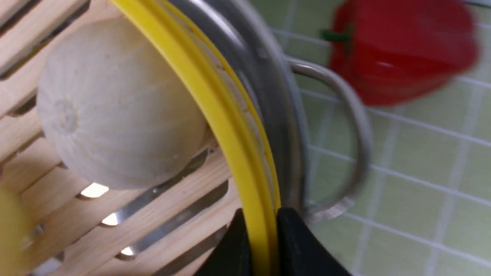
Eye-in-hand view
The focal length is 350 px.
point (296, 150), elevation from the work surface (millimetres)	73
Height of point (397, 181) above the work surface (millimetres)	0
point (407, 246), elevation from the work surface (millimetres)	0
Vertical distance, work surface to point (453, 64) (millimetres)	56
